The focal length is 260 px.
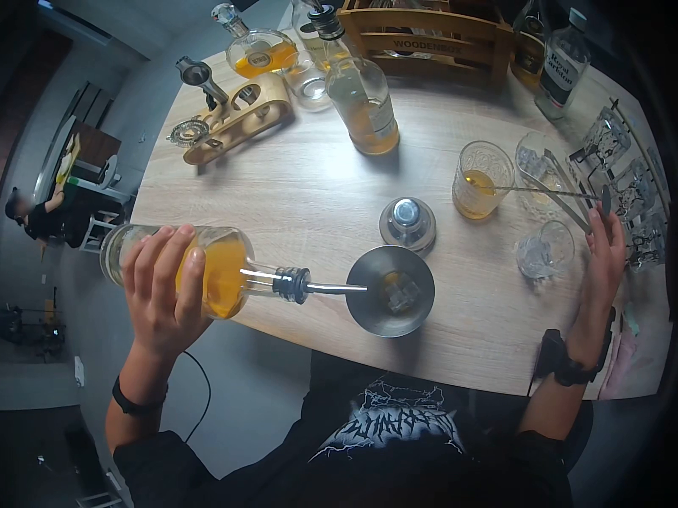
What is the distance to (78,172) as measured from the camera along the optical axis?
118.6cm

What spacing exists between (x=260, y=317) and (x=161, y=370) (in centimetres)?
22.1

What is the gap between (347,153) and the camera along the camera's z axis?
0.439m

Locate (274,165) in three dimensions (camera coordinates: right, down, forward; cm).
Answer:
(-12.0, -17.3, 47.4)

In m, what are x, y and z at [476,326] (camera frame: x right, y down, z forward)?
(0.209, 0.103, 0.338)

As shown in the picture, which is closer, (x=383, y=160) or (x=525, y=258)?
(x=525, y=258)

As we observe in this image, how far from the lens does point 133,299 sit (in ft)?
0.605

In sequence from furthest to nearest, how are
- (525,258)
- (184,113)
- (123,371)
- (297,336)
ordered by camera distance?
(184,113), (297,336), (525,258), (123,371)

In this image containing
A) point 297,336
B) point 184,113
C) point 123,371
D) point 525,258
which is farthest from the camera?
point 184,113

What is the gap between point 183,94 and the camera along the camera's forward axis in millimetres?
625

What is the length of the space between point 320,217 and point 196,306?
0.938 ft

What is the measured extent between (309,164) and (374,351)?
339 millimetres

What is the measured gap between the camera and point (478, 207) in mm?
317

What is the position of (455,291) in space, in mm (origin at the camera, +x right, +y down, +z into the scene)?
(176, 53, 357)

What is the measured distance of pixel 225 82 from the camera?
0.571 metres

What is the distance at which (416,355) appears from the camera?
1.168ft

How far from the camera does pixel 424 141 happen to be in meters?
0.398

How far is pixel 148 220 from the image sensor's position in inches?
21.93

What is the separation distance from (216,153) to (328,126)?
264 mm

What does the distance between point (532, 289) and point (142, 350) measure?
1.729 feet

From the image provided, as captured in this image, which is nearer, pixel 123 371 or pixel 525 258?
pixel 123 371

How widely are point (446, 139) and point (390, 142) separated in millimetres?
100
